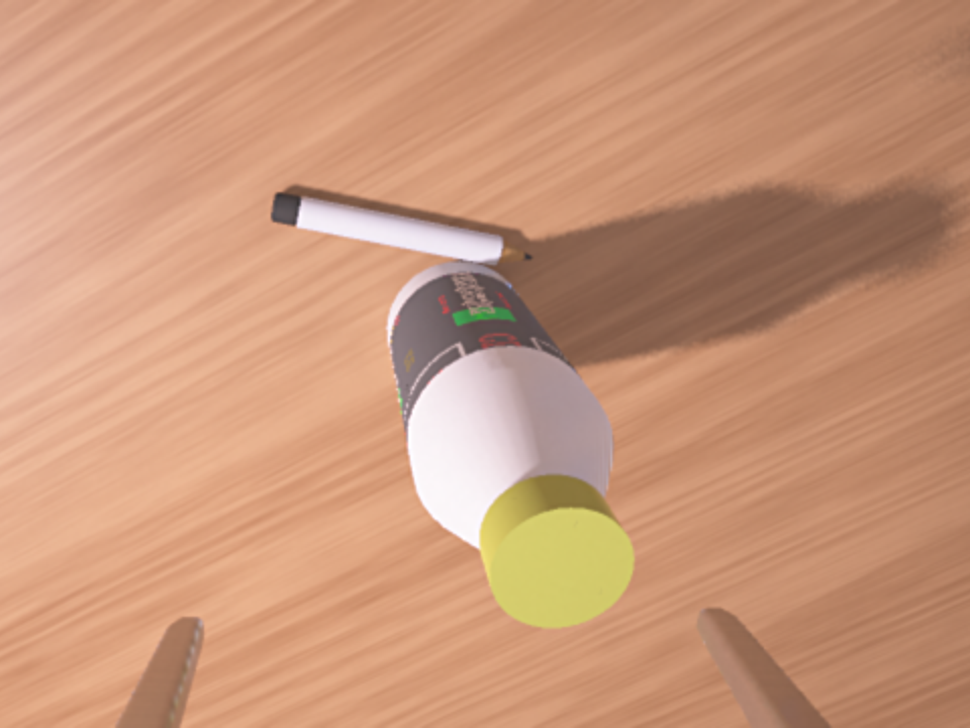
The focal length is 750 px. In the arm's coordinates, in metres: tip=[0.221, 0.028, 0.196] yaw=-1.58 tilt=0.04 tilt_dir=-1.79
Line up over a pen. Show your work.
Pen: at (393, 229)
Going straight down, the gripper lands at: (374, 245)
Gap right in the image ≈ 0.006 m
Gap up in the image ≈ 0.008 m
Image right, in the arm's axes = (cos(yaw), sin(yaw)) = (cos(-1.58), sin(-1.58)) = (-0.009, -1.000)
Image up, in the arm's axes = (-sin(yaw), cos(yaw)) = (1.000, -0.009)
Move = gap right × image right + gap up × image up = 0.006 × (-0.009, -1.000) + 0.008 × (1.000, -0.009) = (0.008, -0.006) m
Goal = tip + move = (0.221, 0.028) + (0.008, -0.006) = (0.229, 0.022) m
Distance to move = √(0.008² + (-0.006)²) = 0.010 m
Lined up before the move (within 0.02 m)? 0.010 < 0.02, so yes
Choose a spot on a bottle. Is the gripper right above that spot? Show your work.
Bottle: at (508, 445)
Going straight down, the gripper lands at: (374, 245)
Gap right in the image ≈ 0.024 m
Gap up in the image ≈ -0.017 m
Image right, in the arm's axes = (cos(yaw), sin(yaw)) = (cos(-1.58), sin(-1.58)) = (-0.009, -1.000)
Image up, in the arm's axes = (-sin(yaw), cos(yaw)) = (1.000, -0.009)
Move = gap right × image right + gap up × image up = 0.024 × (-0.009, -1.000) + (-0.017) × (1.000, -0.009) = (-0.017, -0.024) m
Goal = tip + move = (0.221, 0.028) + (-0.017, -0.024) = (0.204, 0.004) m
Distance to move = √((-0.017)² + (-0.024)²) = 0.029 m
Lined up (within 0.02 m)? 0.029 ≥ 0.02, so no
